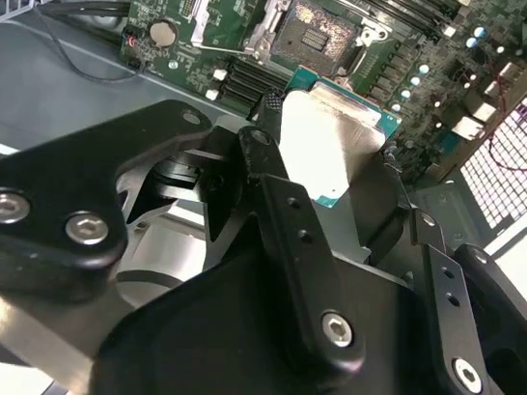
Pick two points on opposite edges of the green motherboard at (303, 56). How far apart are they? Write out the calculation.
Actual span ≈ 32.9 cm
Edge pixels: (124, 56), (520, 56)
Span in the image = 520 − 124 = 396 px
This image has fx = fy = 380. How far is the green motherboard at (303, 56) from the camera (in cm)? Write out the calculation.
Depth = focal length × actual span ÷ span in the image = 380 × 32.9 ÷ 396 = 31.6 cm
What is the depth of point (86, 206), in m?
0.064
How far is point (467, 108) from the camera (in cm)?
33.0
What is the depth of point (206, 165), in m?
0.106
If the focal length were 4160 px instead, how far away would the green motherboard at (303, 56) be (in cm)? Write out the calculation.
Depth = focal length × actual span ÷ span in the image = 4160 × 32.9 ÷ 396 = 345.6 cm
